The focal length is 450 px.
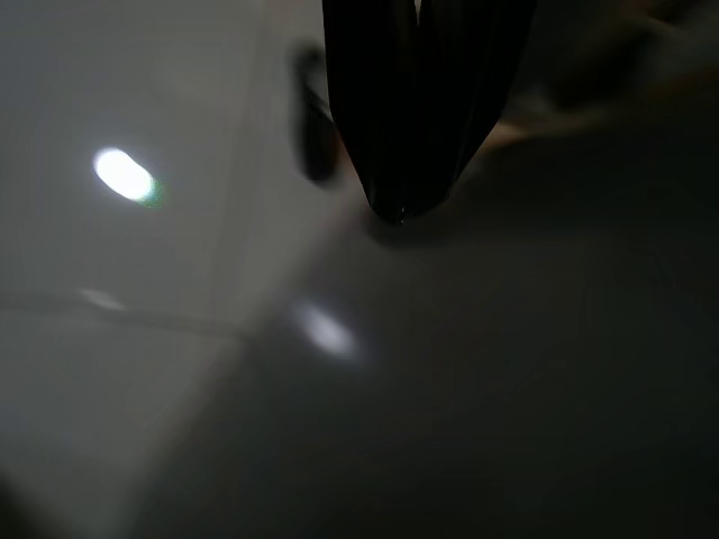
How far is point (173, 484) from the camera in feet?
2.75

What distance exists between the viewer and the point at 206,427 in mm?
842

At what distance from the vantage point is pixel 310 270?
0.84 metres

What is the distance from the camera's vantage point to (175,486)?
2.736 feet

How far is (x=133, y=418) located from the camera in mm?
822

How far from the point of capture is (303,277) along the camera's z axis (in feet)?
2.75

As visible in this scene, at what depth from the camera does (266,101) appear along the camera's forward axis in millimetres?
756

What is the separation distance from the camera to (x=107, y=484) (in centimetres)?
82.8
